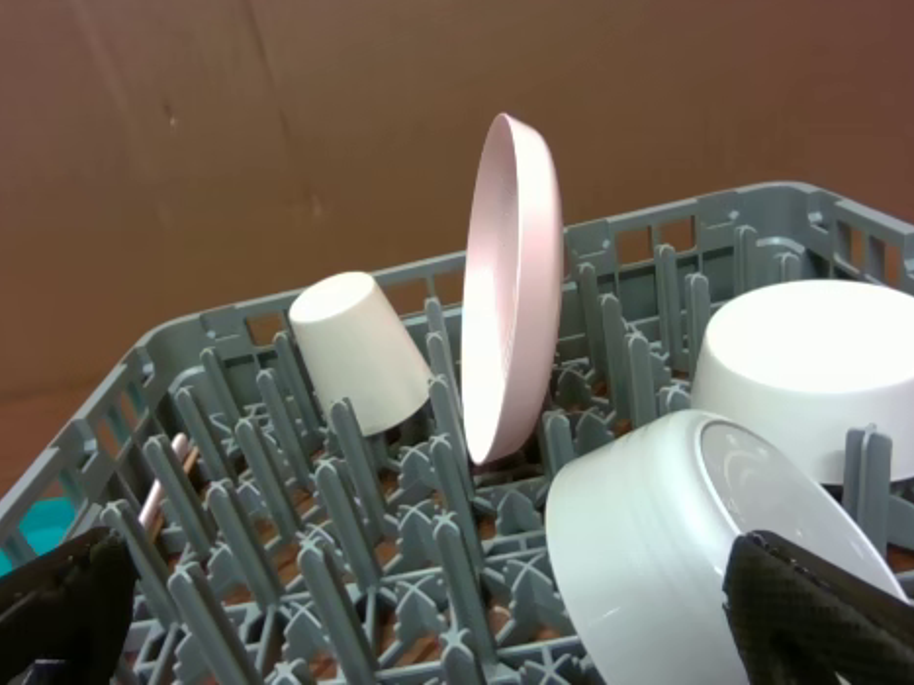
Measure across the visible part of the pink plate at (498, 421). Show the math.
Actual size ≈ 15.5 cm
Opposite edges: (497, 456), (527, 125)
Size in the image = √((527 - 497)² + (456 - 125)²) = 332 px
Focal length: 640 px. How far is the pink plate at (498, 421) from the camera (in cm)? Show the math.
Depth = focal length × actual size / size in the image = 640 × 15.5 / 332 = 29.9 cm
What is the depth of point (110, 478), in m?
0.385
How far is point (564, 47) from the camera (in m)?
0.529
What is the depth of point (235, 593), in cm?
34.4
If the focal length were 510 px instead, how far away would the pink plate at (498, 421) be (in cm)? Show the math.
Depth = focal length × actual size / size in the image = 510 × 15.5 / 332 = 23.8 cm
